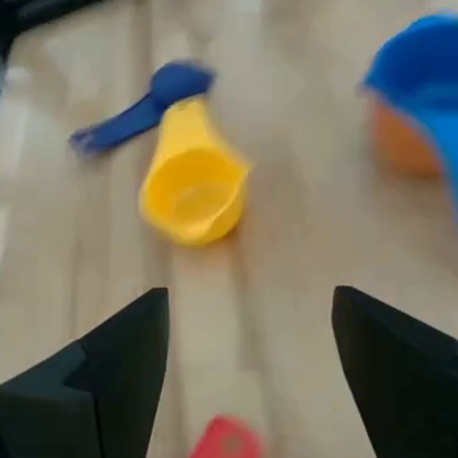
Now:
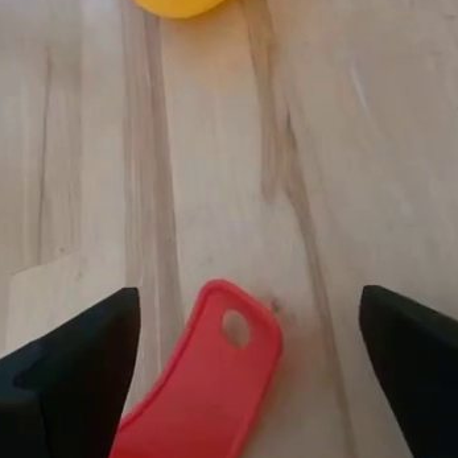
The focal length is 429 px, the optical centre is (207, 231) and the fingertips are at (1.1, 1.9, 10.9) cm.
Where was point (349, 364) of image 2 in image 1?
out of view
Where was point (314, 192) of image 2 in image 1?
[271, 370]
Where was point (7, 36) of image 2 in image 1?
[38, 219]
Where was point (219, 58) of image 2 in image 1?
[211, 278]
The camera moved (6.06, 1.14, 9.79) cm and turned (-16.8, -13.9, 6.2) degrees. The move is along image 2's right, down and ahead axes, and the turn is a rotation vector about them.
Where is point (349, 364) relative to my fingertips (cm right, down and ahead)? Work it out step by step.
Match in image 1: out of view, so can't triangulate
Depth by eye ≈ 10.5 cm
Right of the camera = (x − centre x) × depth ÷ focal length = (349 − 207) × 10.5 ÷ 429 = 3.5 cm
Down from the camera = (y − centre y) × depth ÷ focal length = (364 − 231) × 10.5 ÷ 429 = 3.3 cm
Offset = (right, down, depth) − fingertips = (3.5, 3.3, 10.5) − (1.1, 1.9, 10.9) = (2.4, 1.4, -0.4) cm
If I closed now, would that point be between the fingertips? maybe
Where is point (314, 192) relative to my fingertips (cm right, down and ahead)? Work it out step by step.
Match in image 1: (271, 370)
Lens distortion: small
With the camera's turn undone = (271, 370) rotated by (16.8, 13.9, -6.2) degrees = (387, 231)
Shift in x = 387 − 314 = 73 px
Pixels from centre = 387 − 207 = 180 px
Depth = (focal length × move right − pixels from centre × move ahead) ÷ shift = (429 × 6.06 − 180 × 9.79) ÷ 73 = (2599.74 − 1762.2) ÷ 73 = 837.54 ÷ 73 = 11.5 cm
Right of the camera = (x − centre x) × depth ÷ focal length = (314 − 207) × 11.5 ÷ 429 = 2.9 cm
Down from the camera = (y − centre y) × depth ÷ focal length = (192 − 231) × 11.5 ÷ 429 = -1.0 cm
Offset = (right, down, depth) − fingertips = (2.9, -1.0, 11.5) − (1.1, 1.9, 10.9) = (1.8, -2.9, 0.6) cm
If I closed now, would that point be between the fingertips? no
